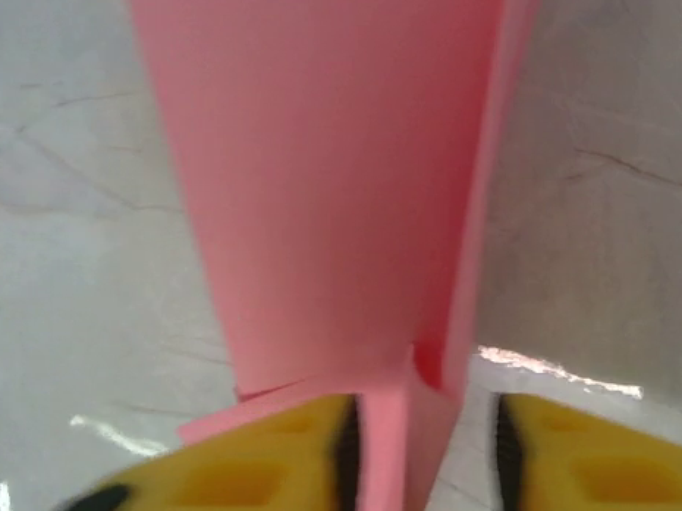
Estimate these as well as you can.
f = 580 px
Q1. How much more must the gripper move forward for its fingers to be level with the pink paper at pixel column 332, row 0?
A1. 37 millimeters

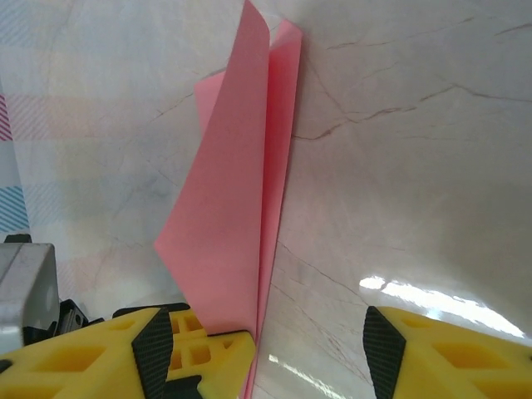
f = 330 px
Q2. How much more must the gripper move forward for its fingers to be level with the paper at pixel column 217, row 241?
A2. 49 millimeters

